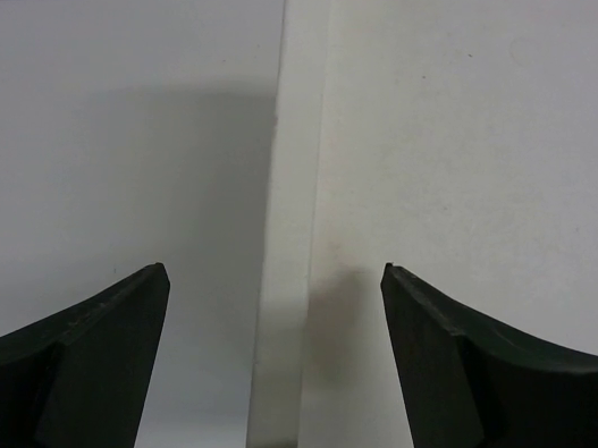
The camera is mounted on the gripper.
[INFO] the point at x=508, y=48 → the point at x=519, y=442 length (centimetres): 16.4
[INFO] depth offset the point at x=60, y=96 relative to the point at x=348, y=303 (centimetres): 24.9
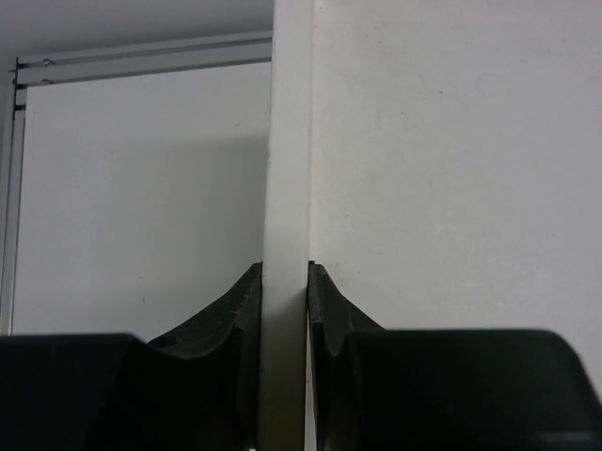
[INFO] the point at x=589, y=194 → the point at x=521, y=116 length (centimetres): 4.5
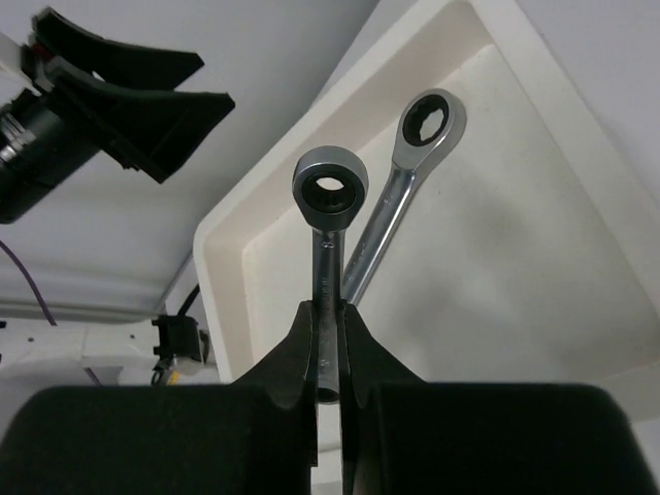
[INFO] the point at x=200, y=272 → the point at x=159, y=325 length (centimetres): 35.9
